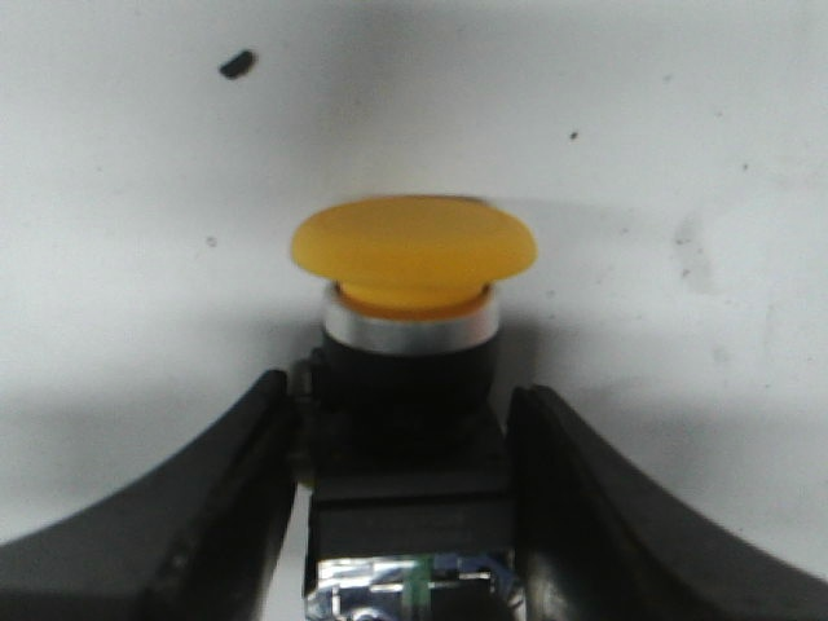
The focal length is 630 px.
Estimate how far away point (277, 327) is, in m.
0.119
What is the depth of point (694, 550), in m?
0.071
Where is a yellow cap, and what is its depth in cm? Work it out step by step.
Position in the image: (404, 255)
Edge pixels: (293, 256), (534, 256)
Size in the image = 534 − 293 = 241 px
Physical size ≈ 4.2 cm
Distance = focal length × physical size ÷ size in the image = 630 × 4.2 ÷ 241 = 11.0 cm
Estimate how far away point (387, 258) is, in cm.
10.0
